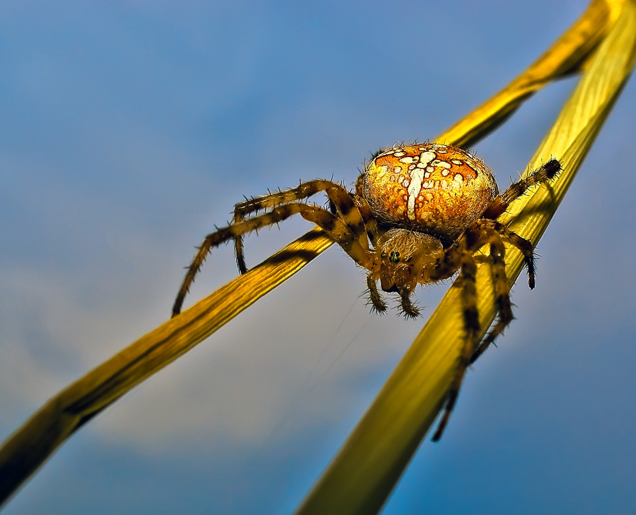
6 centimetres wide hole, the spider pass or not
Write 1 for yes and 0 for no.
Answer:
1
Let me know the depth of the spider. In cm, please.
Answer:
6.2 centimetres.
